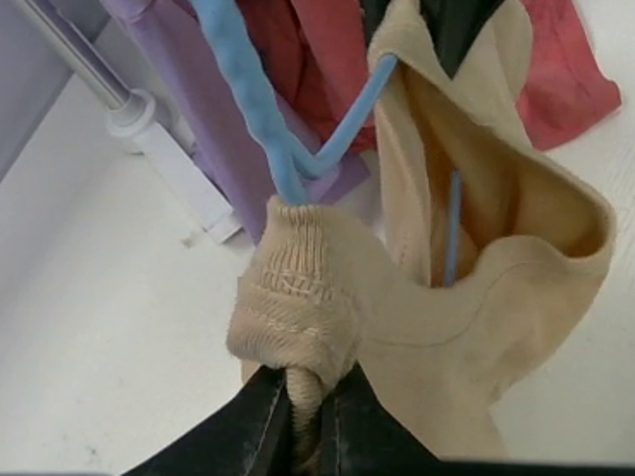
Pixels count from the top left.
Q1. Taking the spot at pixel (188, 28) as the reference, how far behind it is the spot at pixel (116, 284) in depth? Roughly is fine.
A1. 22 cm

Q2. Taking the spot at pixel (289, 375) as the reference, how far behind it is the spot at pixel (49, 344) in depth? Roughly is fine.
A2. 50 cm

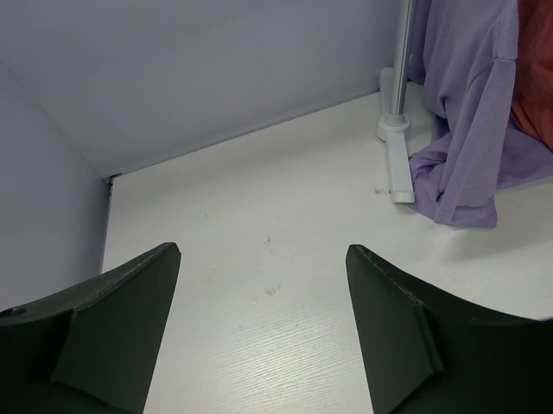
Q3. Taking the spot at pixel (410, 342) as the reference, how far behind it is the spot at pixel (83, 81) in depth? Roughly is fine.
A3. 51 cm

Q4. Taking the spot at pixel (430, 196) as the reference, how far behind it is the spot at pixel (424, 103) in depth? Roughly is fine.
A4. 16 cm

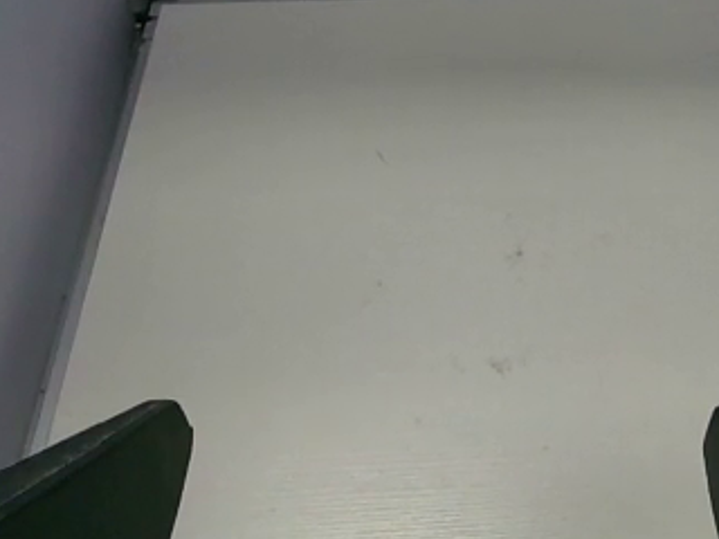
Q5. Taking the spot at pixel (403, 531) as the reference, how far behind it is the spot at pixel (126, 225) in depth? Roughly is fine.
A5. 16 cm

